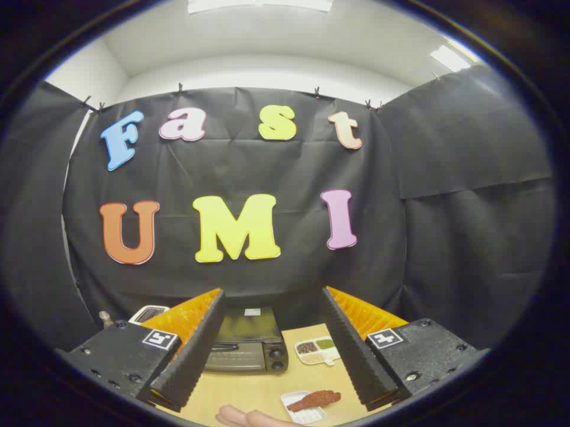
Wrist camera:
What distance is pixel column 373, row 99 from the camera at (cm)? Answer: around 115.7 cm
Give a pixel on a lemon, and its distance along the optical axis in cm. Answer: no lemon in this image
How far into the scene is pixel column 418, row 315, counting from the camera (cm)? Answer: around 68.8 cm
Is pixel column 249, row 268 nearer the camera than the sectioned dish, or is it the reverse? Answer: the sectioned dish
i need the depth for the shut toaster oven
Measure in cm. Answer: around 33.9 cm
